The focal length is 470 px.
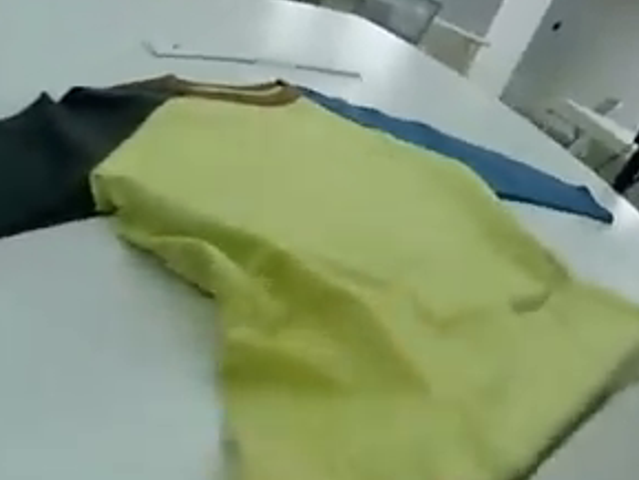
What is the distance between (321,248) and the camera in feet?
0.84

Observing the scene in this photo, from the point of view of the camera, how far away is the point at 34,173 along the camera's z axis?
9.36 inches

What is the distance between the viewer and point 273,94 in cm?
43.1

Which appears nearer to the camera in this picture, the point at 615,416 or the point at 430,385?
the point at 430,385

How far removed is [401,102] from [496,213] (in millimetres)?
288

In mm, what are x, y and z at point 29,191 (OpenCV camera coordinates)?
(-162, -34, 226)

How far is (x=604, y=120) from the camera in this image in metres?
2.40

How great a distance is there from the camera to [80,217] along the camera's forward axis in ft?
0.74

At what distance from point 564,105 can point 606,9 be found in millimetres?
3119

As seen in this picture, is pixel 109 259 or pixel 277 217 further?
pixel 277 217

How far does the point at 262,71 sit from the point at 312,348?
16.37 inches

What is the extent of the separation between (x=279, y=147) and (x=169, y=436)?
24.2 centimetres

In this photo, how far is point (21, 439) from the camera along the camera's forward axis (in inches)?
5.00

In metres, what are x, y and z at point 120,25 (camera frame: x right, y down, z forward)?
(-0.267, -0.300, 0.544)

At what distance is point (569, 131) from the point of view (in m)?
2.91

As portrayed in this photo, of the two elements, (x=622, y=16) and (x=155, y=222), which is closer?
(x=155, y=222)

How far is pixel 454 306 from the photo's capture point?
25.6 centimetres
